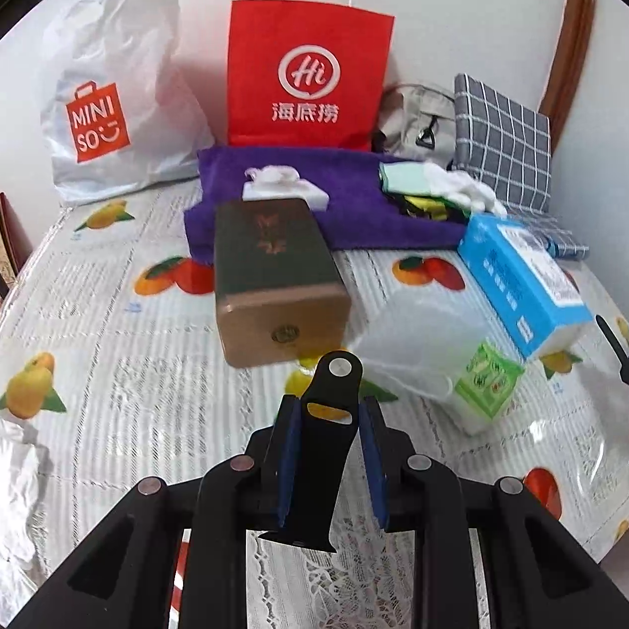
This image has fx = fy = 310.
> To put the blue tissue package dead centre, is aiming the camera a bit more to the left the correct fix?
no
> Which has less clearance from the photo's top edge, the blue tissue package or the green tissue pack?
the blue tissue package
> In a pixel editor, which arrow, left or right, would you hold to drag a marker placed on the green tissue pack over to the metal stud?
left
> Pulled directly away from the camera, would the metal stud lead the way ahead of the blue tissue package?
no
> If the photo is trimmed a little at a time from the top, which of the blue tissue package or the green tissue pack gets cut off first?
the blue tissue package
